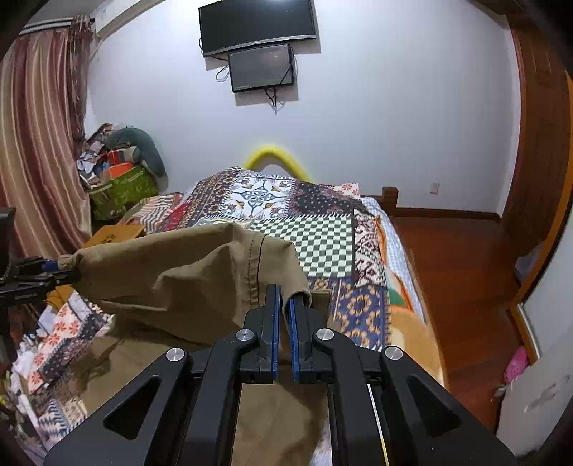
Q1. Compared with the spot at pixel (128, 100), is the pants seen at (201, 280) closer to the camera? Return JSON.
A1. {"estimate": true}

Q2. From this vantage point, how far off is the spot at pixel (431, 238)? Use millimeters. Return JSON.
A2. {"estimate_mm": 1326}

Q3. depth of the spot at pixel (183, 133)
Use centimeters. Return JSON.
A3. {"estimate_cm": 142.4}

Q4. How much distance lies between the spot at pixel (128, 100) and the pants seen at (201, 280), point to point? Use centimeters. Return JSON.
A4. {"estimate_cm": 202.7}

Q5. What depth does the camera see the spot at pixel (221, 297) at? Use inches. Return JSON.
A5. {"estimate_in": 6.2}

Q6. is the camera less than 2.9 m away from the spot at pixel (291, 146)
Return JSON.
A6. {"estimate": true}

